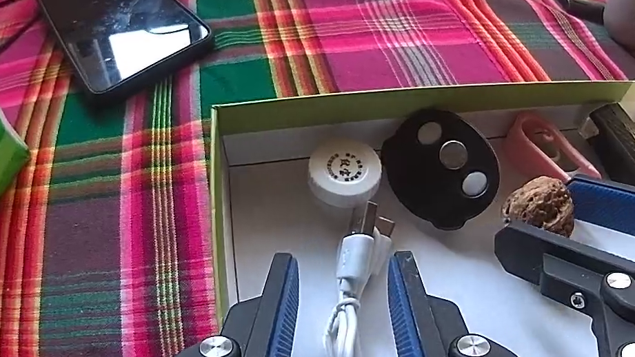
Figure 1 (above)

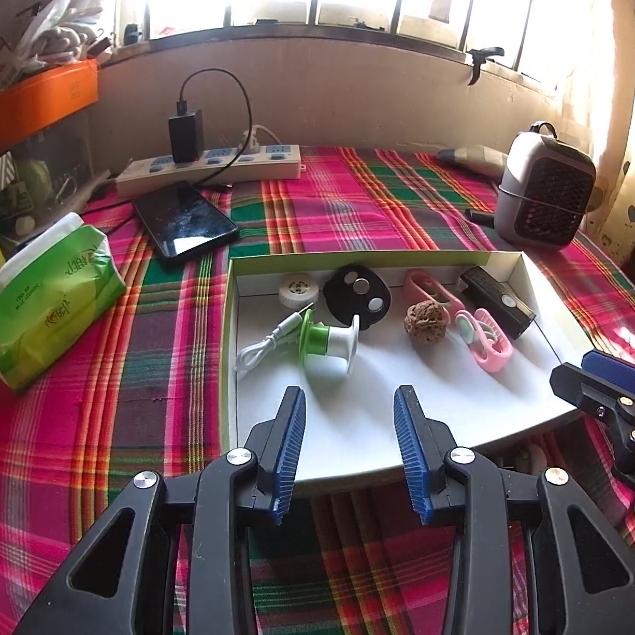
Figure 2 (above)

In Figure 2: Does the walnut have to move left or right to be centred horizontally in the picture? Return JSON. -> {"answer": "left"}
